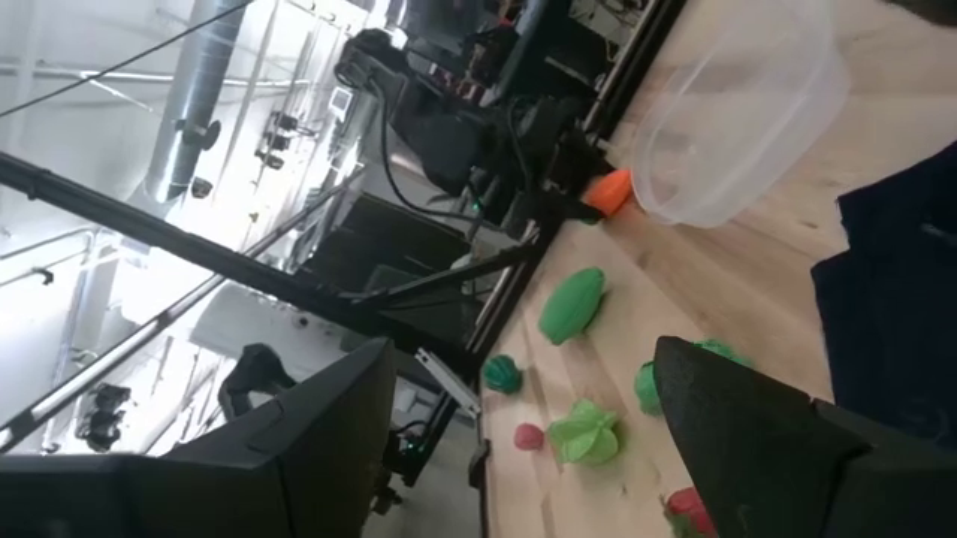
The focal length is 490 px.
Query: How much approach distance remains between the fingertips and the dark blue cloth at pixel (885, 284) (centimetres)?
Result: Roughly 10.9cm.
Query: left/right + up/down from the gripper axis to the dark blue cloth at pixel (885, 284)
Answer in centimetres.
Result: Right 17.4cm, down 2.7cm.
